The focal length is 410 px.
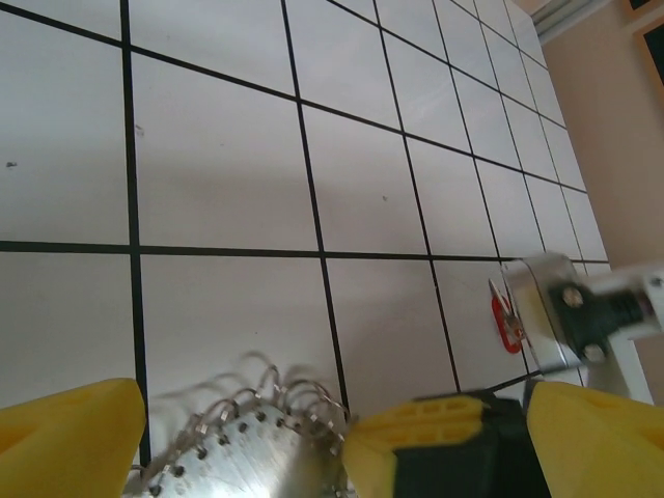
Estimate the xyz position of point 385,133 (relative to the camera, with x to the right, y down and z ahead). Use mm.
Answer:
(41, -88, 305)

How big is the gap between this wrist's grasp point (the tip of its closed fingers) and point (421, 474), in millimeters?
78

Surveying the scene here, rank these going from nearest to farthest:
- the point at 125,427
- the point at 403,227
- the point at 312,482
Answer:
the point at 125,427, the point at 312,482, the point at 403,227

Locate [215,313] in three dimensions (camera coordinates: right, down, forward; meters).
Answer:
(-0.051, 0.028, 0.184)

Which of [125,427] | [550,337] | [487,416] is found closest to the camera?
[125,427]

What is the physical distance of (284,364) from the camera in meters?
0.199

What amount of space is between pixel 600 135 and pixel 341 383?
2.084 feet

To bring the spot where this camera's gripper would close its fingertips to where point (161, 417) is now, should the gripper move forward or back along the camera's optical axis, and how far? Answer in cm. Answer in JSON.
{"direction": "forward", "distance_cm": 6.4}

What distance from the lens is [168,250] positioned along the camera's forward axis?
0.178m

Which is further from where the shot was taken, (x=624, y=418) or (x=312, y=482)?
(x=312, y=482)

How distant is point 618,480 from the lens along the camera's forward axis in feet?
0.219

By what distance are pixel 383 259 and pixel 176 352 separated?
141 millimetres

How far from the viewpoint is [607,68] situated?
0.627 meters

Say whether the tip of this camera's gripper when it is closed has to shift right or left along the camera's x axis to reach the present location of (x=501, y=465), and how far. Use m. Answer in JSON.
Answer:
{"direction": "right", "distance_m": 0.059}

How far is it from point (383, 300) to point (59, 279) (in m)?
0.170

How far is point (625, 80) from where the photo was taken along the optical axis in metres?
0.610

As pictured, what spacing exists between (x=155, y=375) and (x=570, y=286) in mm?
158

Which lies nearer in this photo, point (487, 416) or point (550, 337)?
point (550, 337)

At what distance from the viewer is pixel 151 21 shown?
0.672 feet

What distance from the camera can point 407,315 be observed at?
10.39 inches

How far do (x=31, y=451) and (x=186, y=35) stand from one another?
213mm

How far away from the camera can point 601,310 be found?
137 mm

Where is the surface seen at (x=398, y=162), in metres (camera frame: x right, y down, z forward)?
(0.051, -0.066, 0.305)

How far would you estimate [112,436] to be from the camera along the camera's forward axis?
8.2 centimetres

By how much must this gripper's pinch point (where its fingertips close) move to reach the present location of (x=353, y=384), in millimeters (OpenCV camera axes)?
(11, 38, 128)

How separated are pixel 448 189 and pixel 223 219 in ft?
0.680

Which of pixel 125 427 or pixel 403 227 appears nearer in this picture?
pixel 125 427
